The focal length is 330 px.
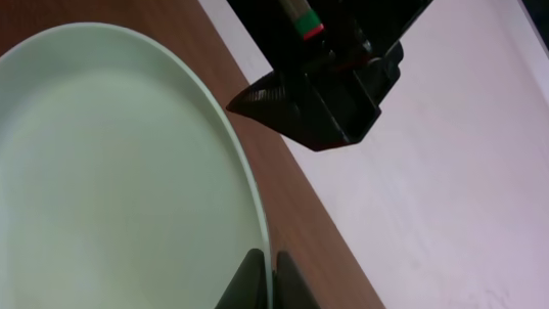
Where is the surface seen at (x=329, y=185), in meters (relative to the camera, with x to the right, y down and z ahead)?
(0.099, 0.056, 0.604)

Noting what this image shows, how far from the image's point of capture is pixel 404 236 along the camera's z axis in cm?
57.8

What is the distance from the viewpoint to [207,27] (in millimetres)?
571

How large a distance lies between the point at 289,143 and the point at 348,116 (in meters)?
0.506

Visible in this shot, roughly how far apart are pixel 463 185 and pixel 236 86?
39.3 centimetres

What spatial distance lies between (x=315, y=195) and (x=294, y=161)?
2.96 inches

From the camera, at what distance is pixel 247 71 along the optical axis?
0.590 meters

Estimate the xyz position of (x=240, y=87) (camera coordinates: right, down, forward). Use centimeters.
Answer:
(-5.9, -11.7, 57.6)

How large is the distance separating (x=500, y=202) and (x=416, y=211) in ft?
0.386

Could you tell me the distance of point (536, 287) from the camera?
1.693 feet

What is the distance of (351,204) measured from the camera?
59.8 centimetres

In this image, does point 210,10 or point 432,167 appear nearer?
point 432,167

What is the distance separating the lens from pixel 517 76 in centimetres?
43.2

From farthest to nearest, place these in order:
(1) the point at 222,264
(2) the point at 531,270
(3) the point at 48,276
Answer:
(2) the point at 531,270
(3) the point at 48,276
(1) the point at 222,264

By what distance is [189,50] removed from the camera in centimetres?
50.6

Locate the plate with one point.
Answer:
(97, 187)

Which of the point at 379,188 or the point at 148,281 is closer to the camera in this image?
the point at 148,281

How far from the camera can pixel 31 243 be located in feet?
0.445
